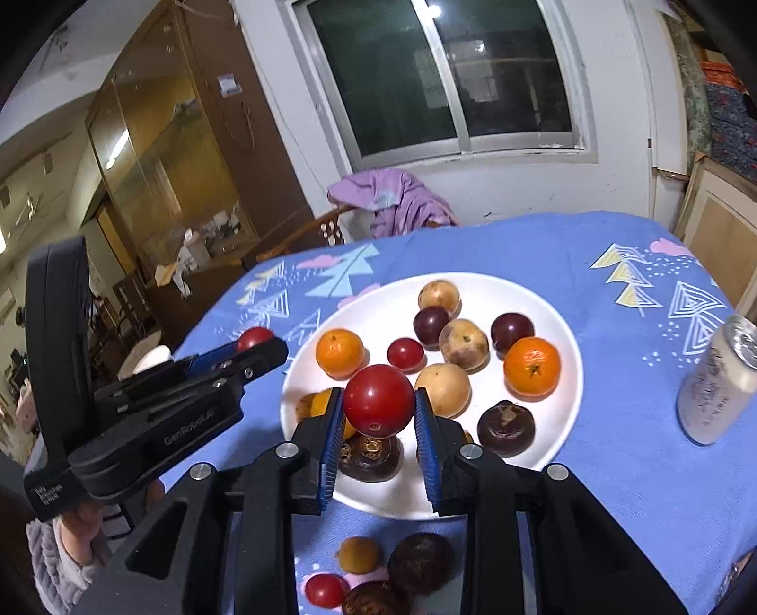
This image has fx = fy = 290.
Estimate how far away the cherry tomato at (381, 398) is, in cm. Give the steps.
Physical size ~ 2.8 cm
Endpoints: (353, 425), (405, 377)
Size in pixels = sqrt((405 - 353)**2 + (425 - 377)**2) = 71 px
Distance = focal length * physical size / size in pixels = 290 * 2.8 / 71 = 11.4 cm
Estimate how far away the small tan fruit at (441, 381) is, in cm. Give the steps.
Physical size ~ 4.2 cm
Endpoints: (429, 365), (462, 409)
Size in pixels = sqrt((462 - 429)**2 + (409 - 365)**2) = 55 px
Distance = focal length * physical size / size in pixels = 290 * 4.2 / 55 = 22.1 cm
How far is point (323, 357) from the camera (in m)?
0.27
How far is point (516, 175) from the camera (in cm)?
100.7
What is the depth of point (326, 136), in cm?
112.8
